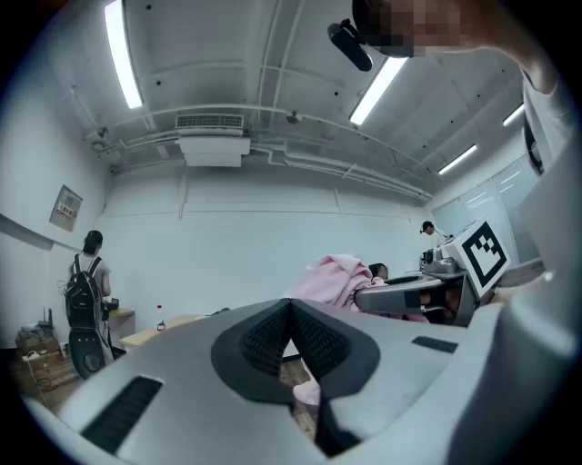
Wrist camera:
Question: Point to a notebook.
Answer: no notebook in this image

Question: Point to a pink cloth.
Answer: (333, 278)

